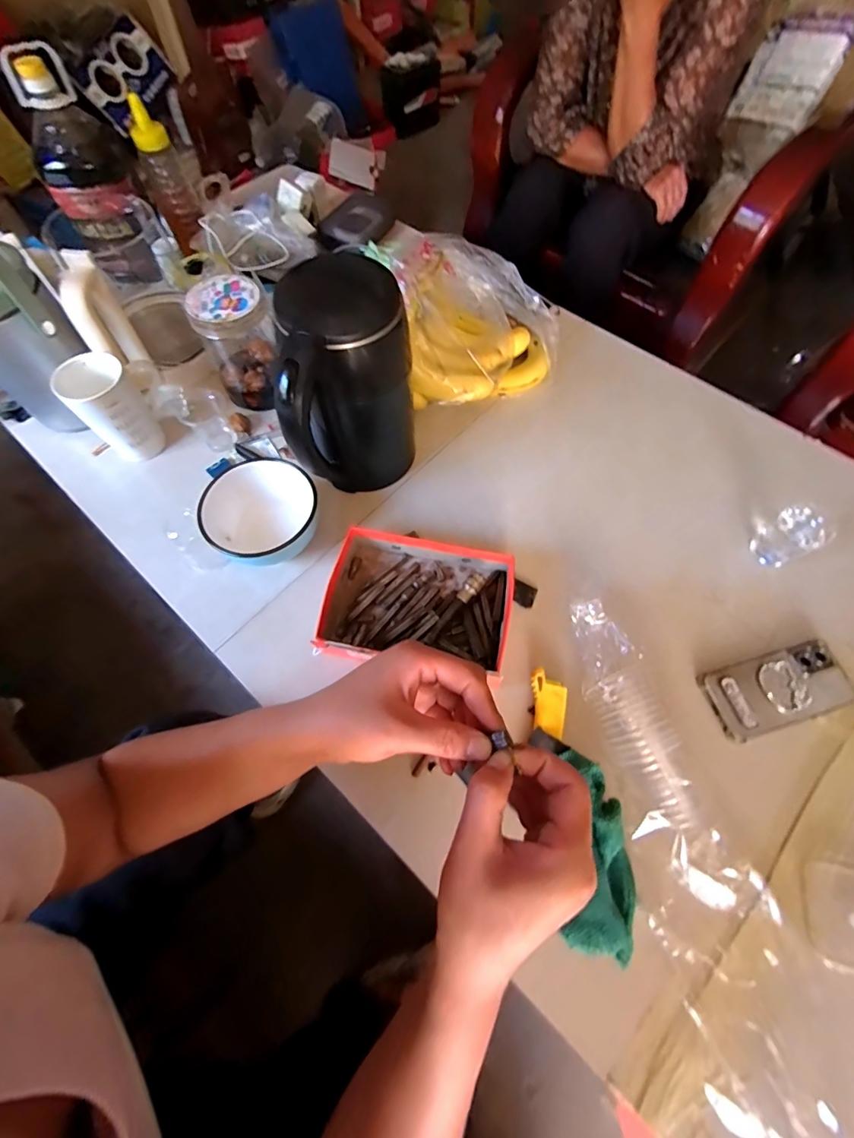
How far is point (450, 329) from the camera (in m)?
0.578
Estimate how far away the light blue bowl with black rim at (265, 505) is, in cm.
56.6
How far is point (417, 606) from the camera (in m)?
0.504
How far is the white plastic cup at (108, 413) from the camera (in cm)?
60.7
